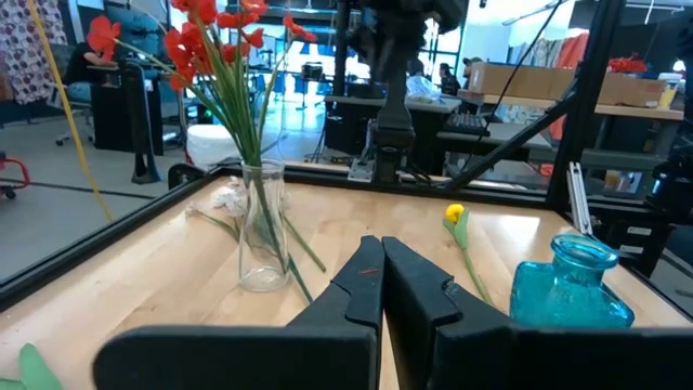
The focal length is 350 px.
Prompt: Moving forward 0.3 metres along where it's aimed, does the hand stay short of the green leaf at column 33, row 369? Reply YES or NO.
Response: NO

Prompt: How far am I from the blue vase, measured at the fingertips?
Response: The blue vase lies roughly 0.222 metres from the fingertips.

Prompt: up or down, end-effector frame, gripper line to the green leaf at column 33, row 369, how far
Response: Measured in the wrist cam image, the green leaf at column 33, row 369's vertical distance from the end effector's aim line is 0.166 metres down.

